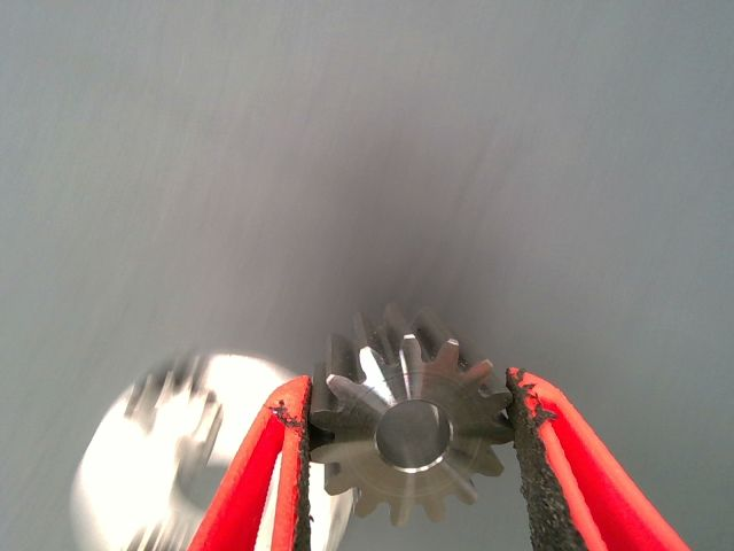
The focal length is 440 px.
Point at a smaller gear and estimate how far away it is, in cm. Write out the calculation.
Position in the image: (408, 404)
Edges: (311, 417), (502, 412)
Span in the image = sqrt((502 - 311)^2 + (417 - 412)^2) = 191 px
Actual span: about 3.8 cm
Distance = focal length * actual span / span in the image = 440 * 3.8 / 191 = 8.8 cm
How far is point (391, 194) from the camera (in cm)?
21.3
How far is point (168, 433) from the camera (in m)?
0.20
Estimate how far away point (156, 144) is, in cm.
19.5
